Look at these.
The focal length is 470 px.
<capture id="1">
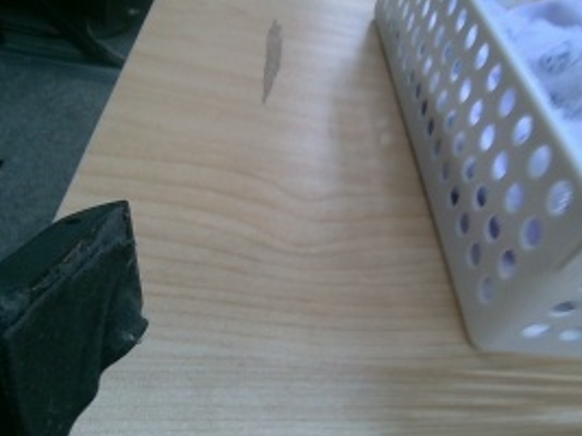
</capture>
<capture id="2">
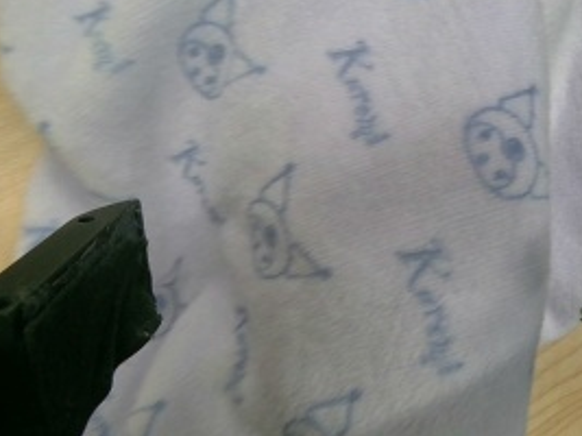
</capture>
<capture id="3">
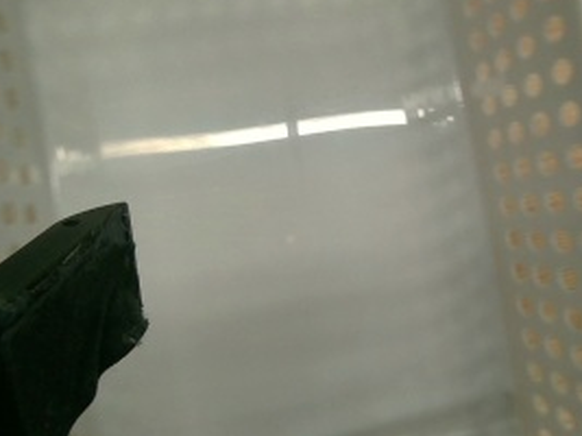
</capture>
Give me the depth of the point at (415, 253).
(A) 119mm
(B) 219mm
B
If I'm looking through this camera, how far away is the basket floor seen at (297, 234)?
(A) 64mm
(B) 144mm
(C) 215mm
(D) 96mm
C
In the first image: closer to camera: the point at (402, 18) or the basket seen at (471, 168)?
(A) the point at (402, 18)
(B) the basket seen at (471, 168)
B
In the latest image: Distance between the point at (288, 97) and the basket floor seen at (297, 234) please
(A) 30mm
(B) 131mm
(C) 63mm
C
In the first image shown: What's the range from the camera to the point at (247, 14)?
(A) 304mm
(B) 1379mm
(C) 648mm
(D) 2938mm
A
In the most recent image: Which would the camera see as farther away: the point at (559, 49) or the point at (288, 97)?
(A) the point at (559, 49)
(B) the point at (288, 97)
B
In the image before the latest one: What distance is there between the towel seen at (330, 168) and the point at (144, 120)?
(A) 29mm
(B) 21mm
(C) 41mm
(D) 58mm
D
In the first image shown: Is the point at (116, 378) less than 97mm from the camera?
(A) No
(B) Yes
A
